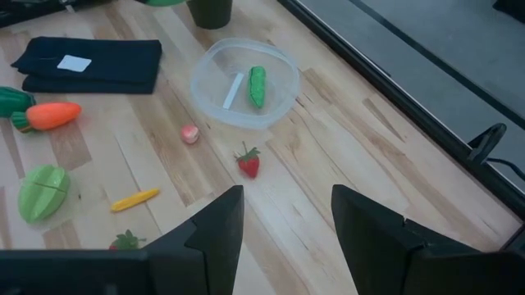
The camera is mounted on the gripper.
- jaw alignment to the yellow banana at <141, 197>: 0.18 m left; 0.14 m down
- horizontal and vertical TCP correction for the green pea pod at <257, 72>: 0.02 m left; 0.02 m up
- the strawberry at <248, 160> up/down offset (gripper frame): 0.10 m down
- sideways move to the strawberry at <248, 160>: 0.03 m left
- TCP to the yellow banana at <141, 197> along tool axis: 0.24 m
